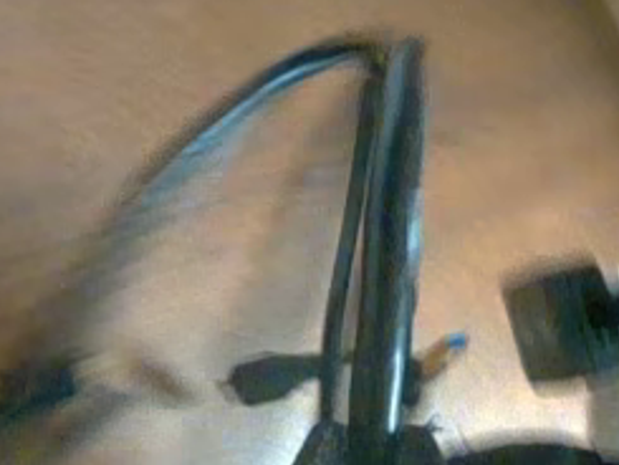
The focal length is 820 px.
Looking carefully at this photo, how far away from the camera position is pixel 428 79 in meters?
0.587

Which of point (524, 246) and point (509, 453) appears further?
point (524, 246)

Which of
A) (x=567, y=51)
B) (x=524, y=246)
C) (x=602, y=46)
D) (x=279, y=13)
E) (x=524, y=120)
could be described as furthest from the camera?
(x=602, y=46)

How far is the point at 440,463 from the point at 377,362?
0.062ft

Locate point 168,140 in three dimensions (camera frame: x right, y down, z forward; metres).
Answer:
(-0.069, -0.046, 0.412)

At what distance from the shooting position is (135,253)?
0.379 m

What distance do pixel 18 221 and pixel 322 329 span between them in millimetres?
165

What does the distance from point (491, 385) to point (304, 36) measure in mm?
249

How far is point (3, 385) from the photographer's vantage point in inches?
12.72

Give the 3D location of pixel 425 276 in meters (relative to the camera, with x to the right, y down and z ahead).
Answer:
(0.073, 0.027, 0.508)

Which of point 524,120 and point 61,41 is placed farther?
point 524,120

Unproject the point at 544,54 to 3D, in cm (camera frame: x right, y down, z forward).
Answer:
(21.9, -16.5, 73.7)

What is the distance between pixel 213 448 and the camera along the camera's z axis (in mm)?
373

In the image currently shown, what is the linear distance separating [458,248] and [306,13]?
18.3 centimetres

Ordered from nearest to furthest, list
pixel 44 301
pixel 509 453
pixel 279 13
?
pixel 509 453
pixel 44 301
pixel 279 13

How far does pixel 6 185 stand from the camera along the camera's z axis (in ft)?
1.146

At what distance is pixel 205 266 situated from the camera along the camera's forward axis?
1.319 feet

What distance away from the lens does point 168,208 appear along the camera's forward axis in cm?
39.8

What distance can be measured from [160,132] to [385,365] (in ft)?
1.078

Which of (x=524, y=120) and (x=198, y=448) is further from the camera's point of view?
(x=524, y=120)

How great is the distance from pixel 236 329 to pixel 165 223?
61 millimetres

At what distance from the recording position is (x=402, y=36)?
58.4cm

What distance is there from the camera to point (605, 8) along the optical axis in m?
0.889
